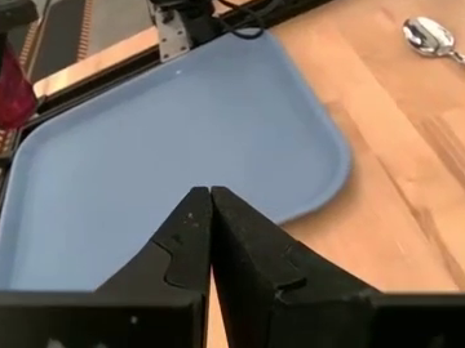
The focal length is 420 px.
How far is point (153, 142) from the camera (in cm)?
59.2
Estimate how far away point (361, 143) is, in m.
0.44
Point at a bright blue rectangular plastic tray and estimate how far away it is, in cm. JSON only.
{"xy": [216, 121], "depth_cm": 56.2}
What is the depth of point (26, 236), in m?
0.58
